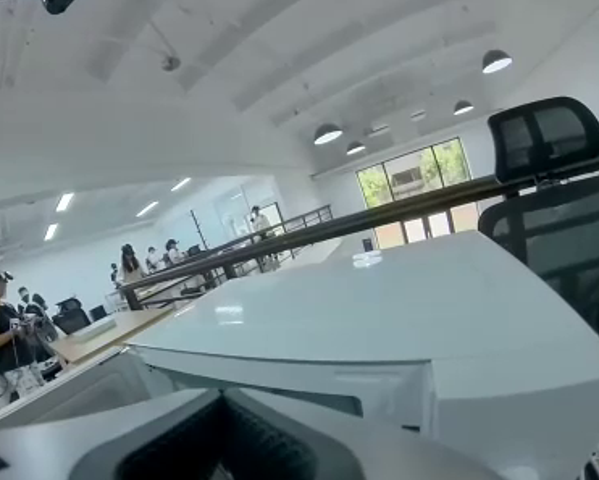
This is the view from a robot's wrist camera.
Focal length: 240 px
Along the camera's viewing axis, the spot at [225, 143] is 4.20 metres out.
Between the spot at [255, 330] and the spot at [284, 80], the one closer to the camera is the spot at [255, 330].
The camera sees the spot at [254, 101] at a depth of 4.36 metres.
